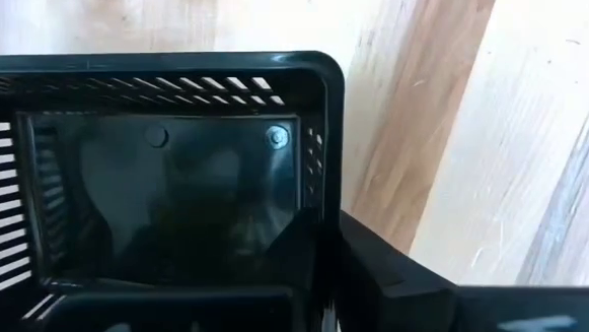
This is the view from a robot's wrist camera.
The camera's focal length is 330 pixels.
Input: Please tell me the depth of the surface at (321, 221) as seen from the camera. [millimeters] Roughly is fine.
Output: 91
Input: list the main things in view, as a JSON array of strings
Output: ["black plastic basket", "wood-look surface", "dark gripper parts"]
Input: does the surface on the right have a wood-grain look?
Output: Yes, it has a wood-grain look in pale and brown tones.
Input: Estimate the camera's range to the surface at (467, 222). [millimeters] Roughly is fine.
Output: 133
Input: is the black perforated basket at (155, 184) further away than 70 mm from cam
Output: yes
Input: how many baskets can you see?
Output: just one
